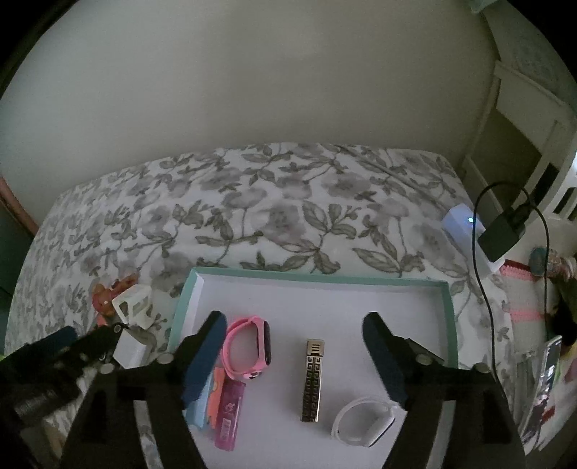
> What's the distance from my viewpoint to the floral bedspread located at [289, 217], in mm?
Approximately 292 millimeters.
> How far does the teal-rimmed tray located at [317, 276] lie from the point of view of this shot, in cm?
Roughly 22.2 centimeters from the viewpoint.
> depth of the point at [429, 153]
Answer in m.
About 0.375 meters.
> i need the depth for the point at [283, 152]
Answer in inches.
That's 15.1 inches.
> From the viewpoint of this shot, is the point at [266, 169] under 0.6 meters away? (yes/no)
Yes
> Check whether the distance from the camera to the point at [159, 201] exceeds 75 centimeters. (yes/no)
No
